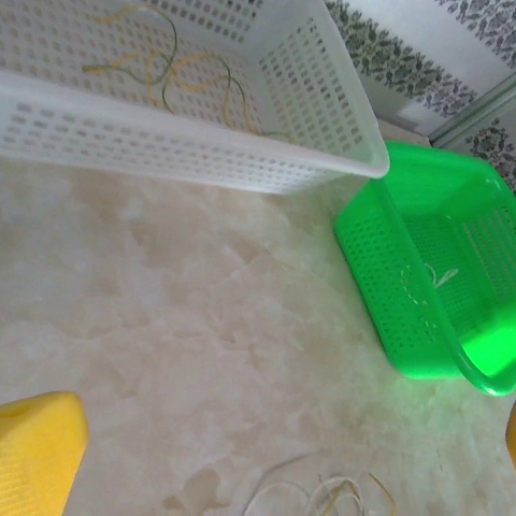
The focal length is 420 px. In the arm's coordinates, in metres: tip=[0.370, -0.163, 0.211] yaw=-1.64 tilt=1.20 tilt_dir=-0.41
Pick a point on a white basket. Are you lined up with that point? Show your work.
White basket: at (28, 102)
Where the gripper would land if it went straight down: (49, 494)
Gap right in the picture: about -0.083 m
Gap up in the picture: about 0.146 m
Picture right, in the arm's axes = (cos(yaw), sin(yaw)) = (cos(-1.64), sin(-1.64)) = (-0.069, -0.998)
Picture up, in the arm's axes = (-sin(yaw), cos(yaw)) = (0.998, -0.069)
Move = gap right * picture right + gap up * picture up = -0.083 * (-0.069, -0.998) + 0.146 * (0.998, -0.069) = (0.151, 0.073) m
Target = tip + move = (0.370, -0.163) + (0.151, 0.073) = (0.521, -0.090) m
Distance to move = sqrt(0.151^2 + 0.073^2) = 0.168 m
Lined up (within 0.02 m)? 0.168 >= 0.02, so no
